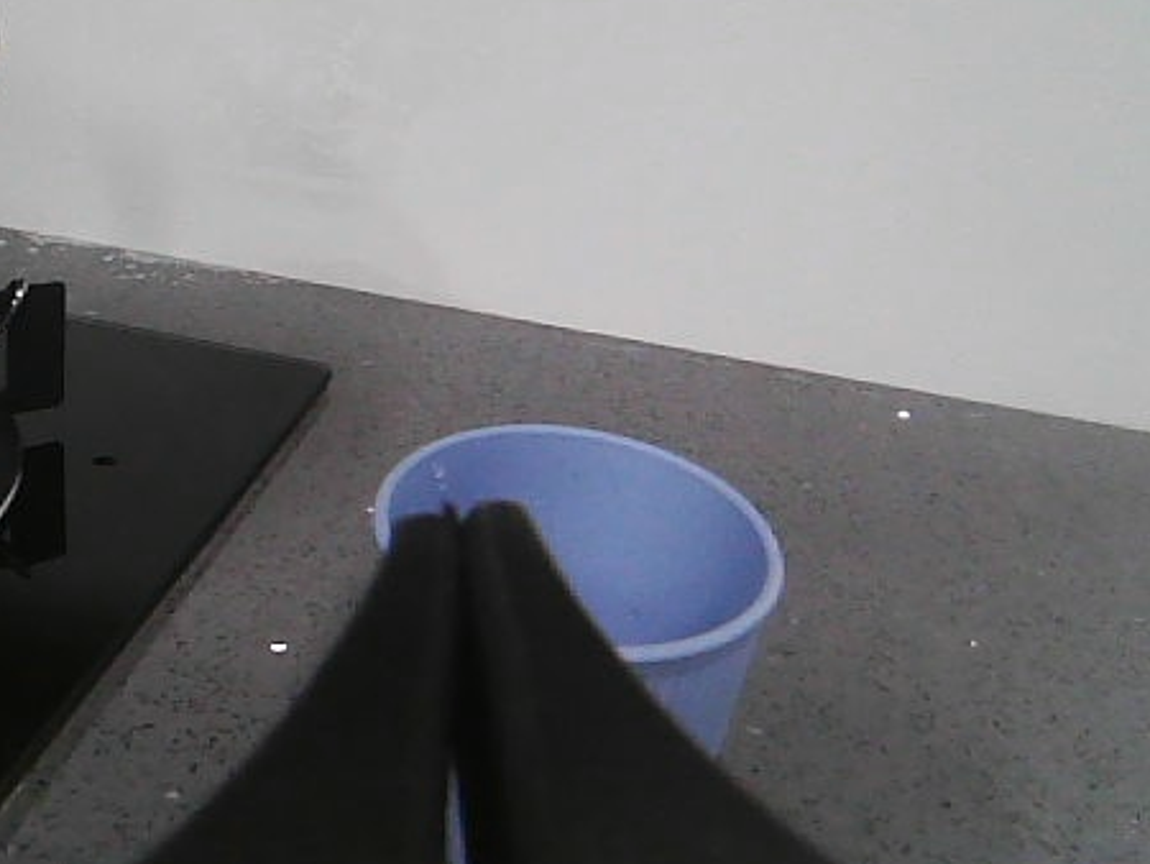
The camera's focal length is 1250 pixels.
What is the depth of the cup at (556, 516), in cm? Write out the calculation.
Actual span ≈ 8.2 cm
Endpoints: (434, 442), (757, 639)
Span in pixels = sqrt((757 - 434)^2 + (639 - 442)^2) = 378 px
Distance = focal length * actual span / span in pixels = 1250 * 8.2 / 378 = 27.1 cm
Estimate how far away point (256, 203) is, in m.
0.629
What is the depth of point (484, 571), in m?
0.098
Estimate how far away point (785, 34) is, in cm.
55.2
